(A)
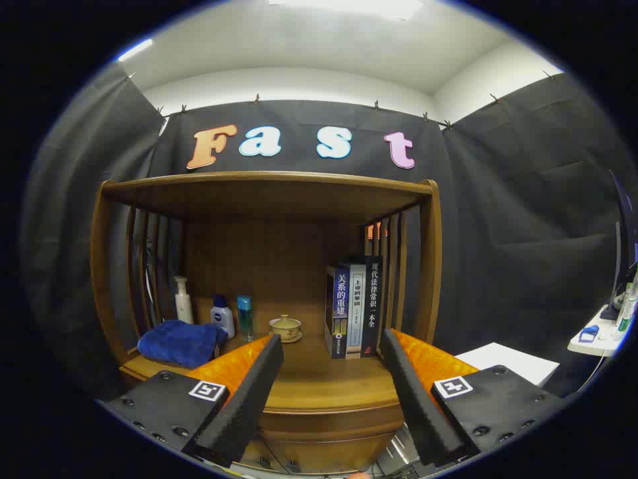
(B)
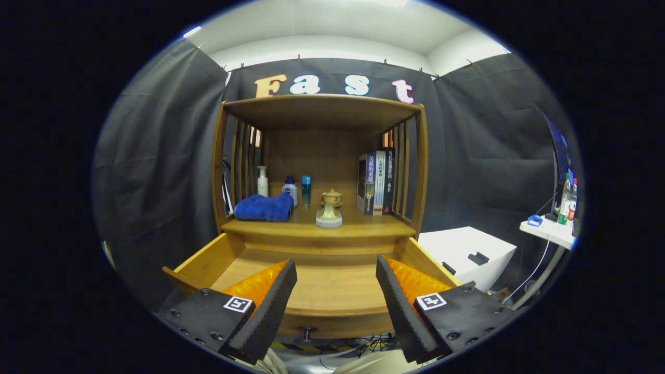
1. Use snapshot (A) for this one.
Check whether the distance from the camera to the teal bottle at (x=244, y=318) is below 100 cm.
Yes
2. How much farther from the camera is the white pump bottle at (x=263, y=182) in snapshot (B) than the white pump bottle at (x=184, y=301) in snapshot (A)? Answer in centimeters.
15.4
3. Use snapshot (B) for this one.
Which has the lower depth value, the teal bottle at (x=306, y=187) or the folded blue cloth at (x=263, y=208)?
folded blue cloth
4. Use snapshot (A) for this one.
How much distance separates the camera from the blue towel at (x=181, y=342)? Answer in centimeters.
34.0
